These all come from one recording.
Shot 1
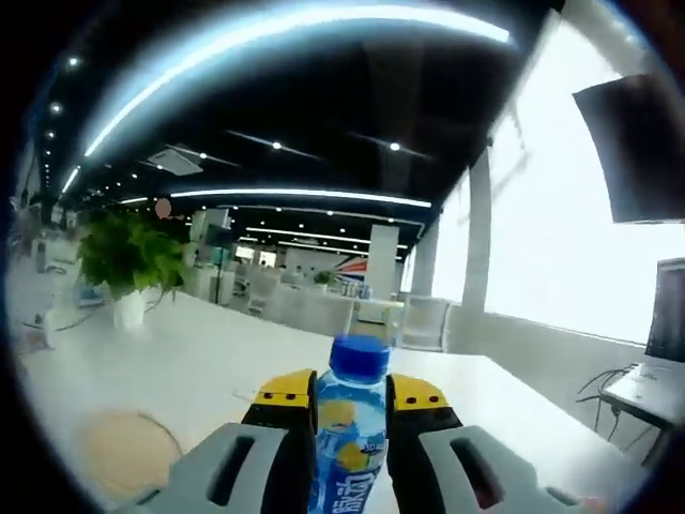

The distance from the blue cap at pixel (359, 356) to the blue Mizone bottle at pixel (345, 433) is 6 centimeters.
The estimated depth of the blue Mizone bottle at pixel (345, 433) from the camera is 12 centimeters.
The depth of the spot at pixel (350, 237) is 481 centimeters.
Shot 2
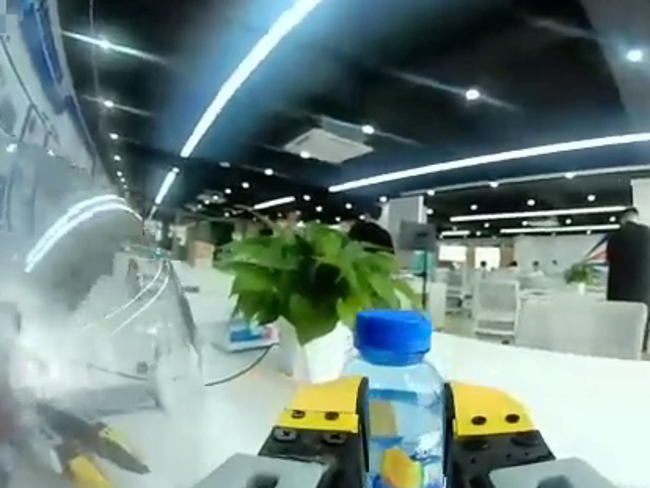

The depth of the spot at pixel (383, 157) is 442 centimeters.
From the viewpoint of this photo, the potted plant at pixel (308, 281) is 58 centimeters away.
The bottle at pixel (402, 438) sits 14 centimeters from the camera.
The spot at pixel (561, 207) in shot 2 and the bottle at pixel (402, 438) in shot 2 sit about 534 centimeters from each other.
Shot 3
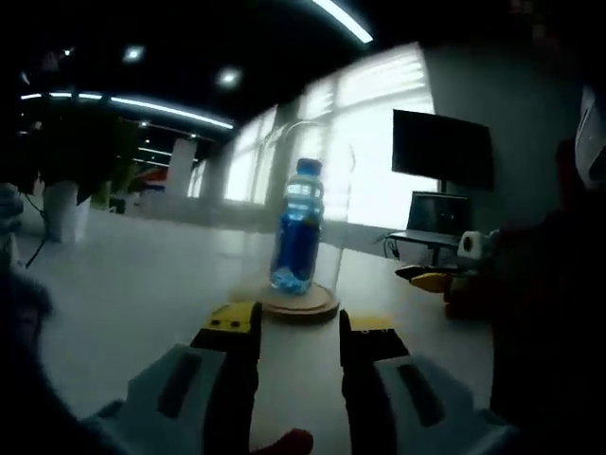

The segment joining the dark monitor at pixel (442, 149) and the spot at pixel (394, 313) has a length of 93 centimeters.
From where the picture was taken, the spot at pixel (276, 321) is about 23 centimeters away.
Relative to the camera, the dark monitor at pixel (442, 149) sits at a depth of 83 centimeters.
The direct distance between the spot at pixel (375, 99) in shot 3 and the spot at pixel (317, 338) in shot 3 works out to 194 centimeters.
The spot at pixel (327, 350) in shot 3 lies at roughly 19 centimeters from the camera.
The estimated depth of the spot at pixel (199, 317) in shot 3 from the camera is 20 centimeters.
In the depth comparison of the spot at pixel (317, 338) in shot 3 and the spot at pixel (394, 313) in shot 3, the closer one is the spot at pixel (317, 338) in shot 3.
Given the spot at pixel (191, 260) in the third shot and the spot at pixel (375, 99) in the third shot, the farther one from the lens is the spot at pixel (375, 99) in the third shot.
